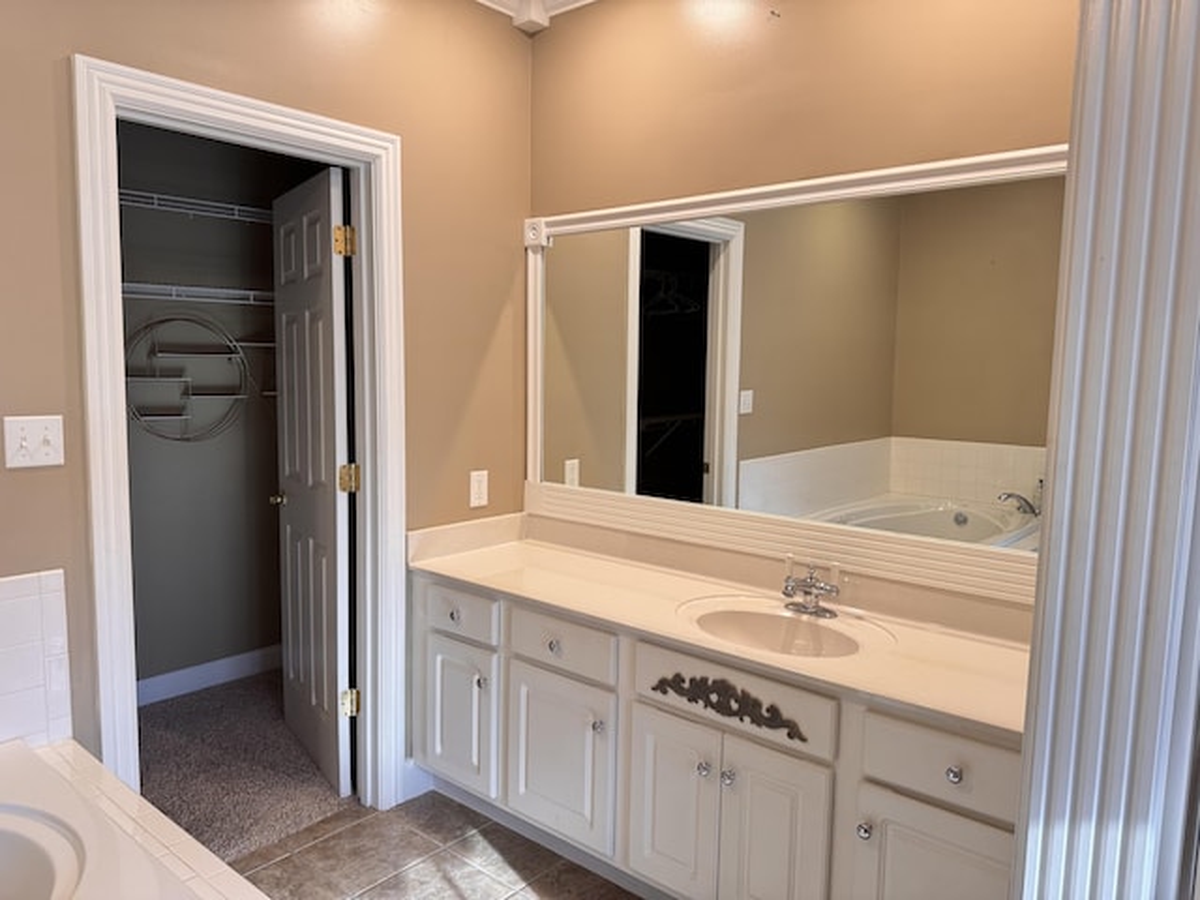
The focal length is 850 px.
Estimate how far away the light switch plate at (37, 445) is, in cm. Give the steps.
Edges: (3, 442), (64, 442)
True span ≈ 13.3 cm
Span in the image = 64 - 3 = 61 px
Depth = focal length · true span / span in the image = 850 · 13.3 / 61 = 185.3 cm
